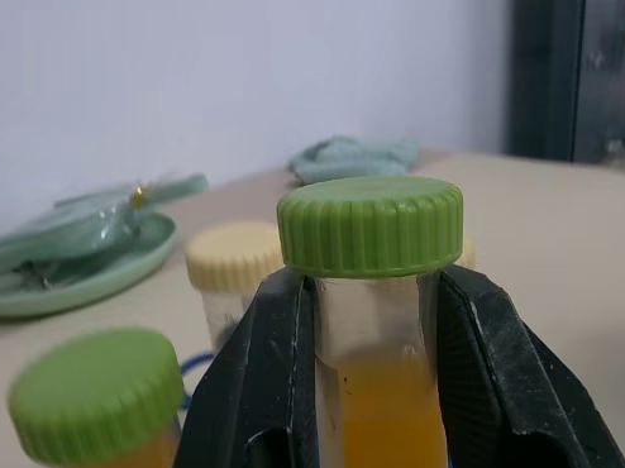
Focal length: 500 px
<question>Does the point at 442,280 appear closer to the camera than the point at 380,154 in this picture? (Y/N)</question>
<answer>Y</answer>
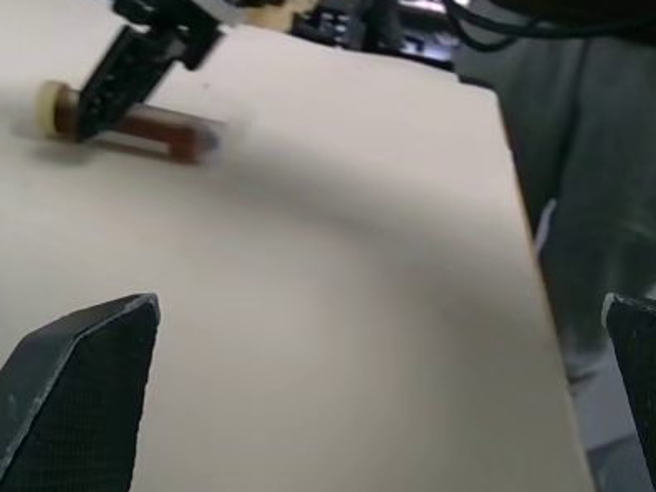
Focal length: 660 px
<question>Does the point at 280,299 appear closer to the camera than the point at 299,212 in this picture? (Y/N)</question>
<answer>Y</answer>
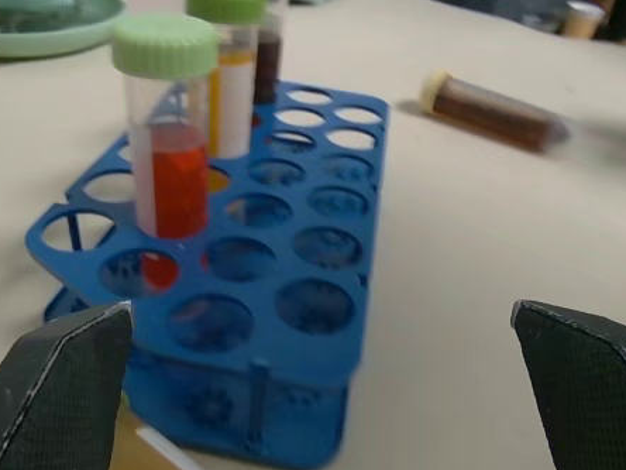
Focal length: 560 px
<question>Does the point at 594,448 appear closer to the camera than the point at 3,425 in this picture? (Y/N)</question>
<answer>N</answer>
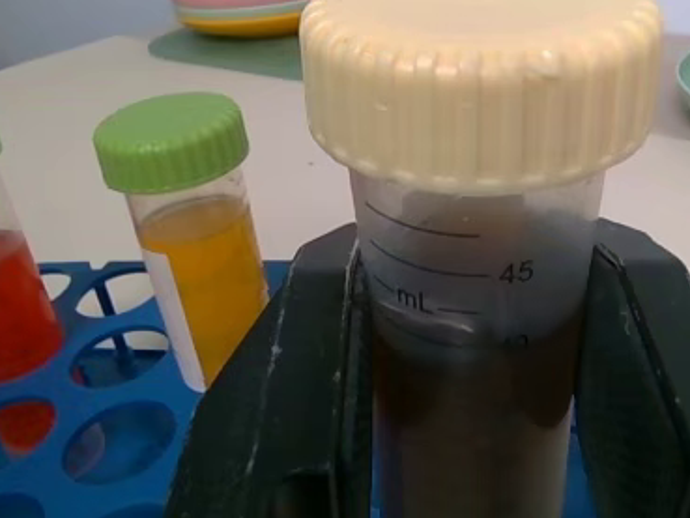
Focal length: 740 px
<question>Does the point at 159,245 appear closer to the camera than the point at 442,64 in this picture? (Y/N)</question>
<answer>N</answer>
